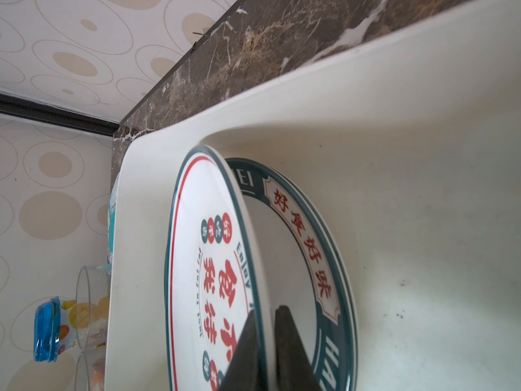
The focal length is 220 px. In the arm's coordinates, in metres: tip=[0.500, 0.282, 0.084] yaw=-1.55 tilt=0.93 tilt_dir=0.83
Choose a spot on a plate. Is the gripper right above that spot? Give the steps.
Plate: pixel (325, 330)
Going straight down, the gripper lands at: (315, 296)
Offset right in the picture ≈ 0.007 m
Offset up in the picture ≈ -0.014 m
Picture right, in the arm's axes = (cos(yaw), sin(yaw)) = (cos(-1.55), sin(-1.55)) = (0.021, -1.000)
Picture up, in the arm's axes = (-sin(yaw), cos(yaw)) = (1.000, 0.021)
Move = offset right × picture right + offset up × picture up = 0.007 × (0.021, -1.000) + (-0.014) × (1.000, 0.021) = (-0.014, -0.007) m
Target = tip + move = (0.500, 0.282) + (-0.014, -0.007) = (0.486, 0.275) m
Length of the move = √((-0.014)² + (-0.007)²) = 0.016 m
Lined up (within 0.02 m)? 0.016 < 0.02, so yes
